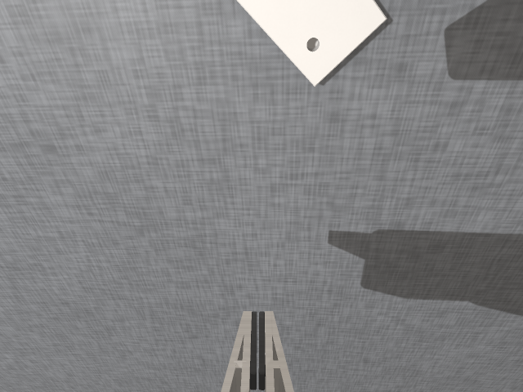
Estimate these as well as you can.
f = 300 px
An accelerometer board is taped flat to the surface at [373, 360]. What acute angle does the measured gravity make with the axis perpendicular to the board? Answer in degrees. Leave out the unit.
0

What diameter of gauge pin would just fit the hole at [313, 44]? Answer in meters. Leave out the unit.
0.006

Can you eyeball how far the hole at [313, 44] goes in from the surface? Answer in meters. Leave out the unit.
0.008

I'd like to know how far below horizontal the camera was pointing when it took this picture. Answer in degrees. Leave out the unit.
54

